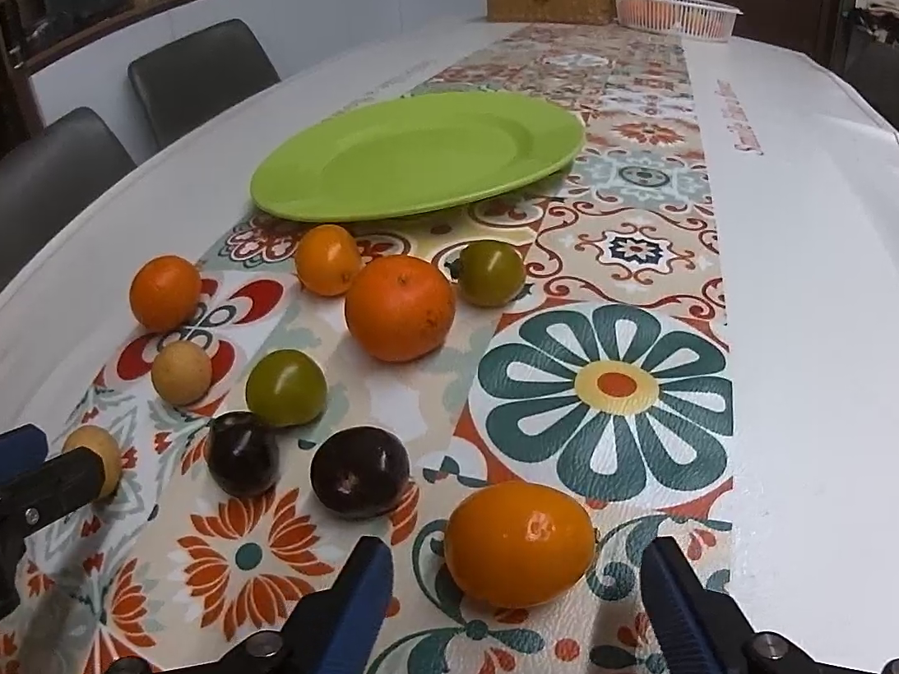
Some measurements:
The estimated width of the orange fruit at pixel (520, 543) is 0.036m.
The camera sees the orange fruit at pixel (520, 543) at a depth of 0.113m.
